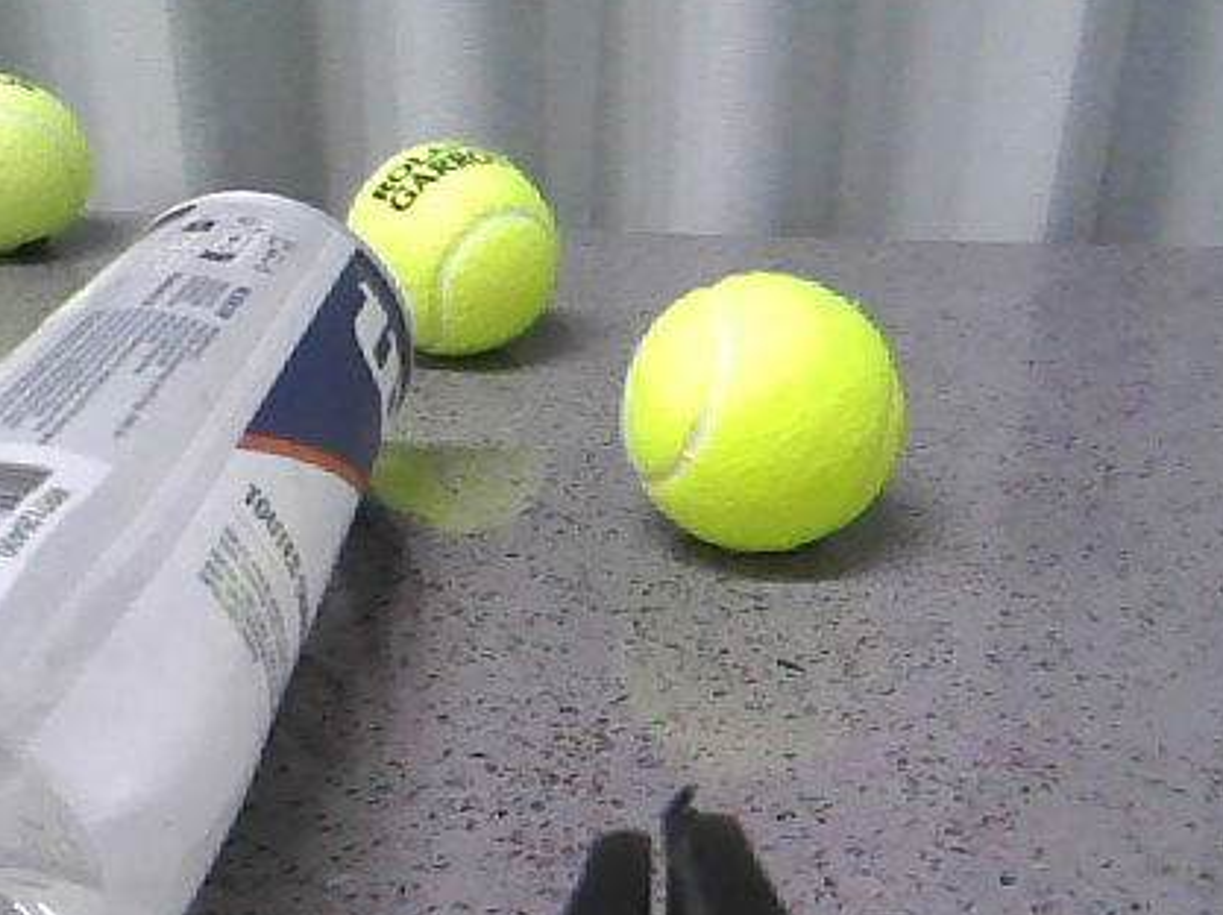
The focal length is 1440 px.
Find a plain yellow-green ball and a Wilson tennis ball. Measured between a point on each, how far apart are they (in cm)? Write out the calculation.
Plain yellow-green ball: pixel (764, 397), depth ≈ 31.9 cm
Wilson tennis ball: pixel (458, 221), depth ≈ 43.5 cm
Difference in the image plane ≈ 10.4 cm
Depth difference = 43.5 - 31.9 = 11.6 cm
Distance = √(difference in the image plane² + depth difference²) = √(10.4² + 11.6²) = 15.6 cm
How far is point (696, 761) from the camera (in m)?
0.273
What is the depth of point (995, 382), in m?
0.464
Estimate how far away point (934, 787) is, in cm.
26.7
